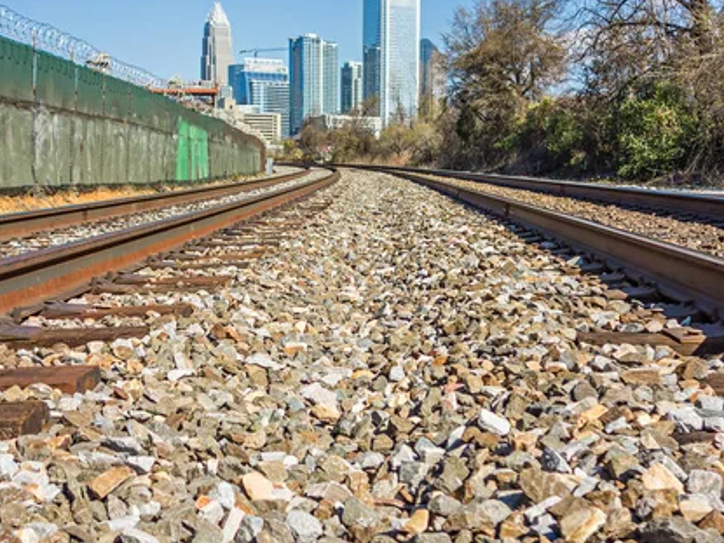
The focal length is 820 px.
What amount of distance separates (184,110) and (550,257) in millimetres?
20408

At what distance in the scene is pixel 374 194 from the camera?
65.7 ft

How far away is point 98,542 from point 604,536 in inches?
52.8

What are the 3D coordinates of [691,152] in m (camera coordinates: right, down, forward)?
(9.57, -3.45, 23.84)

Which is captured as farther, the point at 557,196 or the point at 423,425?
the point at 557,196

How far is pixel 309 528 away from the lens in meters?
2.39

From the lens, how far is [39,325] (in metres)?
4.52

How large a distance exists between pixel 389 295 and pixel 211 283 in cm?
130

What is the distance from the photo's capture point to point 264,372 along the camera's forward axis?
3.94 meters

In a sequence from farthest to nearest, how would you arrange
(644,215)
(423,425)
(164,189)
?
(164,189) > (644,215) > (423,425)

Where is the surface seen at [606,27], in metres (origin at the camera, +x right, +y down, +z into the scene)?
(7.95, -7.96, 26.58)

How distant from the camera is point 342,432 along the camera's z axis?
3225mm

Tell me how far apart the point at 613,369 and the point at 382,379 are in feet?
3.40

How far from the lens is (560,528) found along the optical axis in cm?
223

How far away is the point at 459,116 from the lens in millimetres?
51866

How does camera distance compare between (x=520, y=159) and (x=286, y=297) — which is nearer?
(x=286, y=297)

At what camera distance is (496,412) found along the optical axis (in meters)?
3.22

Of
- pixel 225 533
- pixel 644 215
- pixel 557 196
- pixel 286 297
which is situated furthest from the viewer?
pixel 557 196

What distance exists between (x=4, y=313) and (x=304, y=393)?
2.04m

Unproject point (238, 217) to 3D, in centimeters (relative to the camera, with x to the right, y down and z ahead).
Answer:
(-179, -78, 1169)

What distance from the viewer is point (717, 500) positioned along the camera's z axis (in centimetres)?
234

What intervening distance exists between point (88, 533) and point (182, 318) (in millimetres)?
2526

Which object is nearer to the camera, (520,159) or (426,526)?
(426,526)
